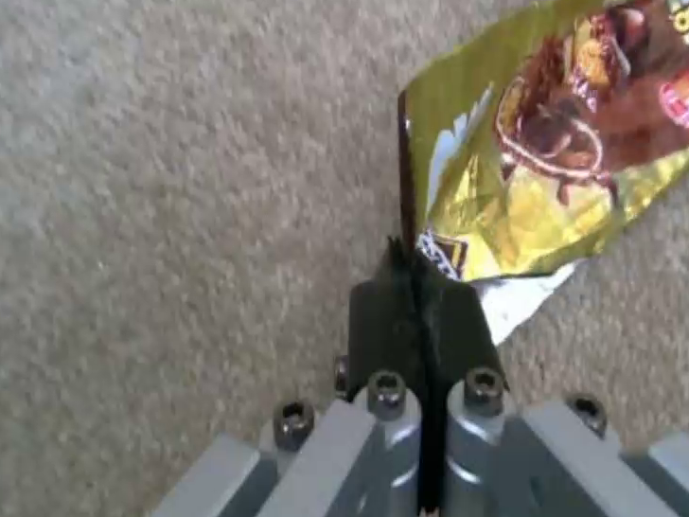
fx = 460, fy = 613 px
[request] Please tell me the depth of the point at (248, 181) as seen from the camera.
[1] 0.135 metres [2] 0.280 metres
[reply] [1] 0.135 metres
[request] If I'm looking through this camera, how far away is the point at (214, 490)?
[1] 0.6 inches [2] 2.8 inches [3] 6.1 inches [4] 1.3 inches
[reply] [2] 2.8 inches
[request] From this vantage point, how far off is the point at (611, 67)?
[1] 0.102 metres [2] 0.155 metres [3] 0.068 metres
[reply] [2] 0.155 metres
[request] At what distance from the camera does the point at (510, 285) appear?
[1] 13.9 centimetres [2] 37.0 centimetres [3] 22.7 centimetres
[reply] [1] 13.9 centimetres
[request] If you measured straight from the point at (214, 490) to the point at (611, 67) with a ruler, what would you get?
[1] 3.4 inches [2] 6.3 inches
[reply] [2] 6.3 inches
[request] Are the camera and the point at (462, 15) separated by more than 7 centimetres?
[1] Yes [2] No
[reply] [1] Yes
